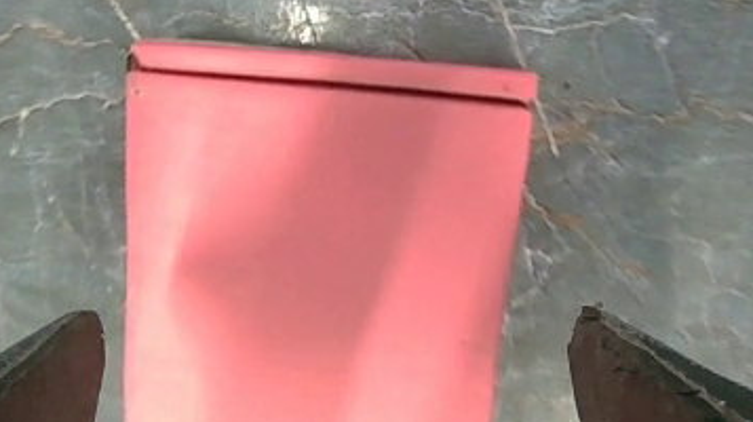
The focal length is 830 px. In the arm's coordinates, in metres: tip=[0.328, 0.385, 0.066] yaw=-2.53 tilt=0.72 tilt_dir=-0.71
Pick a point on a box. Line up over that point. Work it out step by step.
Box: pixel (319, 338)
Going straight down, the gripper lands at: (354, 304)
Gap right in the image ~ -0.007 m
Gap up in the image ~ -0.008 m
Image right, in the arm's axes = (cos(yaw), sin(yaw)) = (cos(-2.53), sin(-2.53)) = (-0.819, -0.574)
Image up, in the arm's axes = (-sin(yaw), cos(yaw)) = (0.574, -0.819)
Move = gap right * image right + gap up * image up = -0.007 * (-0.819, -0.574) + (-0.008) * (0.574, -0.819) = (0.001, 0.011) m
Target = tip + move = (0.328, 0.385) + (0.001, 0.011) = (0.329, 0.396) m
Length of the move = sqrt(0.001**2 + 0.011**2) = 0.011 m
Lined up already (within 0.02 m)? 0.011 < 0.02, so yes
